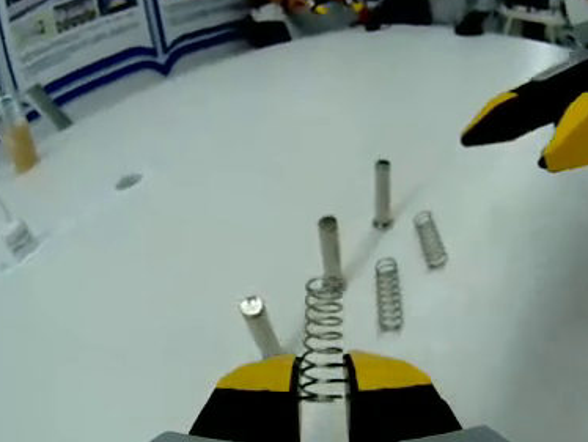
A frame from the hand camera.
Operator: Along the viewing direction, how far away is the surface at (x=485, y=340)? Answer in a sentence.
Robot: Along the camera's viewing axis, the surface at (x=485, y=340) is 6.8 in out.
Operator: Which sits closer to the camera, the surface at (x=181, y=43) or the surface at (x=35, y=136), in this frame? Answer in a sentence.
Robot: Comparing the surface at (x=181, y=43) with the surface at (x=35, y=136), the nearer to the camera is the surface at (x=35, y=136).
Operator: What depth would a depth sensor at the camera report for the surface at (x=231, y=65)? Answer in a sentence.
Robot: The z-distance from the camera to the surface at (x=231, y=65) is 39.1 in.
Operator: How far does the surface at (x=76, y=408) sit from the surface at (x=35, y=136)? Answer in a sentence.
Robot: The 3D distance between the surface at (x=35, y=136) and the surface at (x=76, y=408) comes to 80.2 in.
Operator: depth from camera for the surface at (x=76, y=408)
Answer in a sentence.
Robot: Along the camera's viewing axis, the surface at (x=76, y=408) is 6.6 in out.
